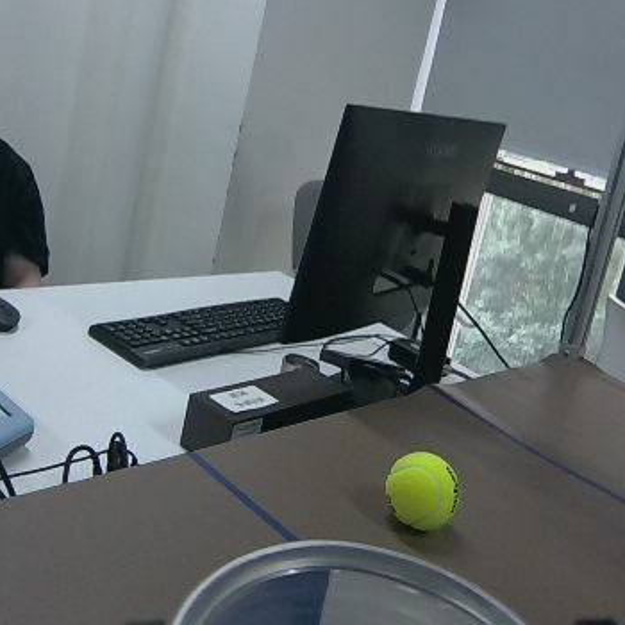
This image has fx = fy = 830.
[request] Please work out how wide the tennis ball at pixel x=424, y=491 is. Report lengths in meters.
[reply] 0.064 meters
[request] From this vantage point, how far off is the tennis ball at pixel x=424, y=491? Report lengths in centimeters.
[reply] 74.2 centimeters
